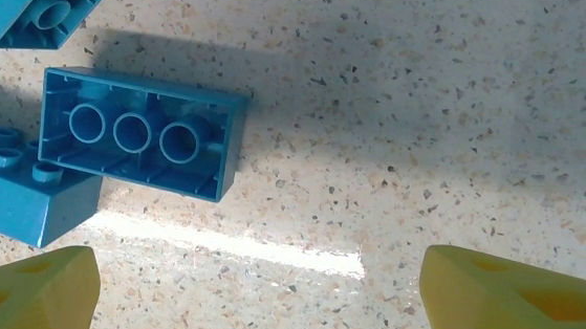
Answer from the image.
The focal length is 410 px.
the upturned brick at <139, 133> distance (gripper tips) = 0.06 metres
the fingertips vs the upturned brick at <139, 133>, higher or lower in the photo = lower
